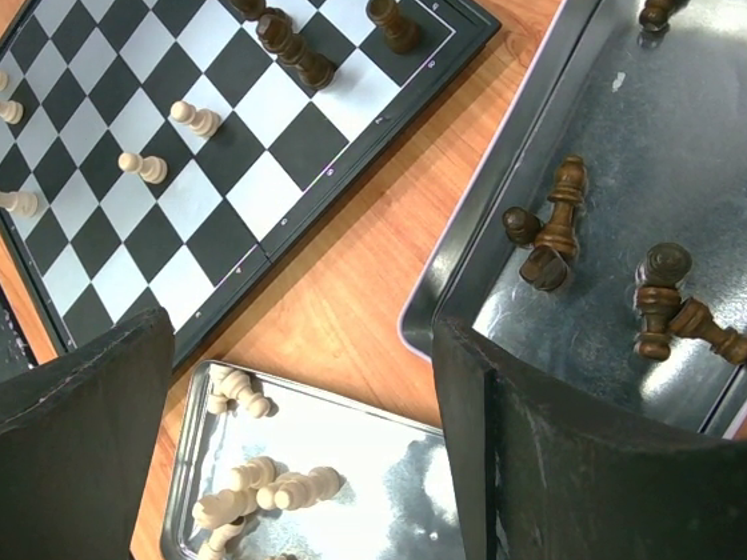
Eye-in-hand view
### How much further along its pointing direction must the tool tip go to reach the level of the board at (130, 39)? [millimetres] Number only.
266

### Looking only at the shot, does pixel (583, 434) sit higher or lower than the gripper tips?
lower

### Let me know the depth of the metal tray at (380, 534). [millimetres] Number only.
273

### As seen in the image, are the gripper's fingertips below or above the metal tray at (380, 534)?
above

